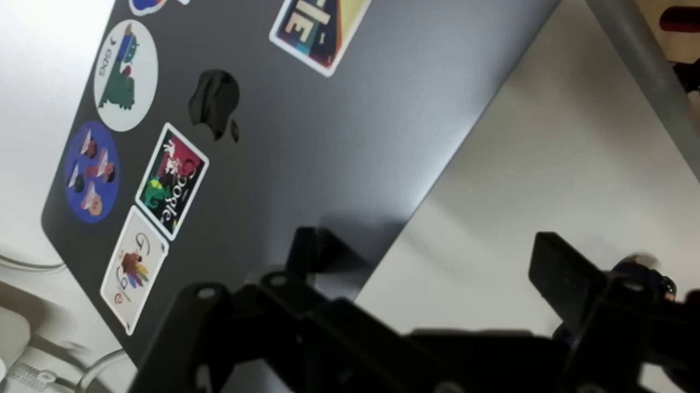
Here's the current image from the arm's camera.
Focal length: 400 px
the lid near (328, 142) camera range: 15.3 cm
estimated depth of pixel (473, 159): 33.4 cm
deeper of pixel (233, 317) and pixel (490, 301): pixel (490, 301)
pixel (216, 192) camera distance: 18.2 cm
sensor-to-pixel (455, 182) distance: 34.0 cm
